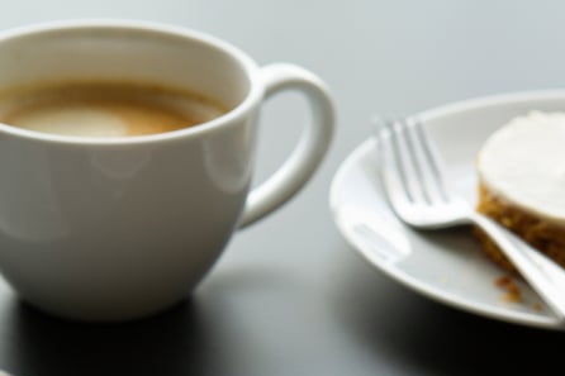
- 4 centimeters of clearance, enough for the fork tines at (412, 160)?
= Yes
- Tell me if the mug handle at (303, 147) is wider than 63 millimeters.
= No
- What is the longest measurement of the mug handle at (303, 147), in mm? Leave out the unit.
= 48
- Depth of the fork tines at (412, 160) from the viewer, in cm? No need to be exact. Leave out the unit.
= 69
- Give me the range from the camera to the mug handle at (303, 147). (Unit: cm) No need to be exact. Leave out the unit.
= 66
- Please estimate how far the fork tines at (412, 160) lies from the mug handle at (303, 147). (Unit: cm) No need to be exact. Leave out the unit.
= 5
